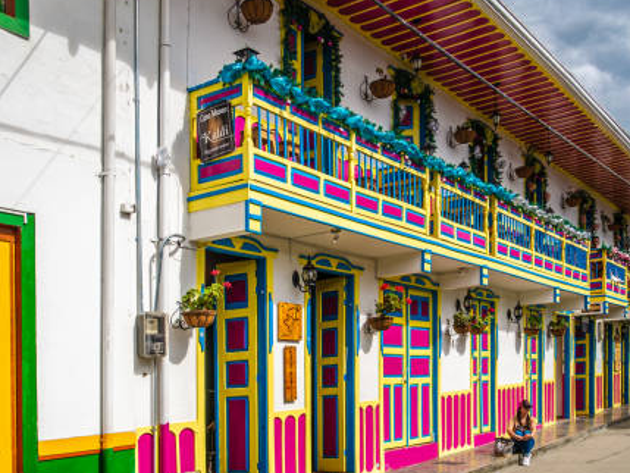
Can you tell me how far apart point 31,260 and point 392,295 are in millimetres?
6515

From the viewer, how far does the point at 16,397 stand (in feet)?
22.4

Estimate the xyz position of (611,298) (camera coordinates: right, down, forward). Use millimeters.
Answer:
(7464, 1571, 20860)

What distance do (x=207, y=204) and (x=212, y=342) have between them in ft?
7.51

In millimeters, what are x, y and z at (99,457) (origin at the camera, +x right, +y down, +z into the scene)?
(-1955, 2002, 7451)

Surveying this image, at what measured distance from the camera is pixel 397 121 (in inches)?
526

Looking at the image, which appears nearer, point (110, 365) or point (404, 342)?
point (110, 365)

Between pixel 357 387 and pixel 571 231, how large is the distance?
8.70m

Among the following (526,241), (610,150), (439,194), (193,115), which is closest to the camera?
(193,115)

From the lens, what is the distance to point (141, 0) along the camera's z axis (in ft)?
27.7

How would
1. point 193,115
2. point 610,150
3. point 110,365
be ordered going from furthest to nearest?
point 610,150 > point 193,115 > point 110,365

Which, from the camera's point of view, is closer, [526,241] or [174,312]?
[174,312]

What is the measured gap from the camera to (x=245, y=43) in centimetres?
1003

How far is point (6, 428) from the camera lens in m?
6.75

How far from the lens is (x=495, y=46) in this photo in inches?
526

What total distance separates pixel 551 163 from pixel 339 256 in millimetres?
10395

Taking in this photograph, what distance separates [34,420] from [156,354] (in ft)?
4.82

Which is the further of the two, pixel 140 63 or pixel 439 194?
pixel 439 194

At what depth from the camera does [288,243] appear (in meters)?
10.5

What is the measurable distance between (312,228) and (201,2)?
287 cm

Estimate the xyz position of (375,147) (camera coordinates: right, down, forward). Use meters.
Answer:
(0.78, -1.15, 10.72)

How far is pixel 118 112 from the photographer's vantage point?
809 centimetres

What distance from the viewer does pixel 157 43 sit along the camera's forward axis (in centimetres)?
864
